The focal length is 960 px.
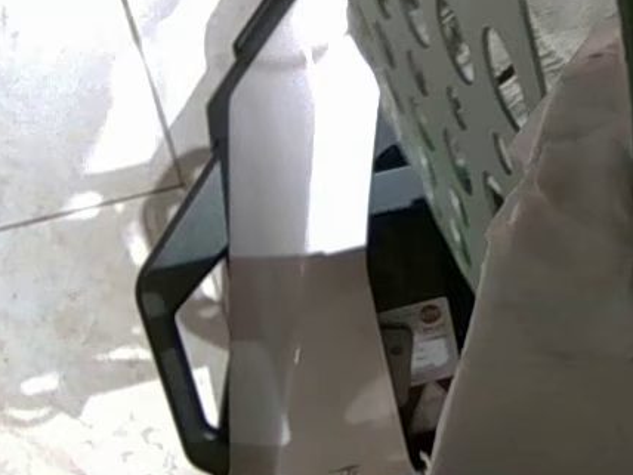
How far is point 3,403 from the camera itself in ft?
3.184

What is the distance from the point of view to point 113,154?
88.0 centimetres

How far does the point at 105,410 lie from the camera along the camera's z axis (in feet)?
3.210

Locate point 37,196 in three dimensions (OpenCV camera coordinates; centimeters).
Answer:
(-22.7, -3.9, 89.4)

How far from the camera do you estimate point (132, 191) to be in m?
0.894

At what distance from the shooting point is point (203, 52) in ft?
2.766

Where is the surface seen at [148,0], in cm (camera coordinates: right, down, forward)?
(-13.3, -19.5, 82.7)

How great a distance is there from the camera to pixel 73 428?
0.985 m

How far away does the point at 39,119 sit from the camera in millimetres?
867

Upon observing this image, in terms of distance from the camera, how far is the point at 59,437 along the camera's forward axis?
3.238ft

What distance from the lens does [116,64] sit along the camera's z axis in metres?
0.848
